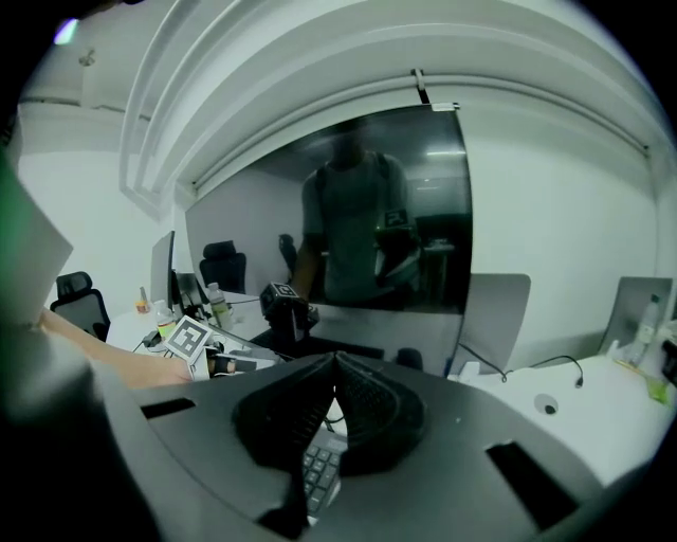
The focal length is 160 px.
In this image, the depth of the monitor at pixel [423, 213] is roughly 168 millimeters.
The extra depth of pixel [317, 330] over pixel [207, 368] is 98 millimeters.
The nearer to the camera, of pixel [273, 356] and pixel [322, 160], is pixel [322, 160].
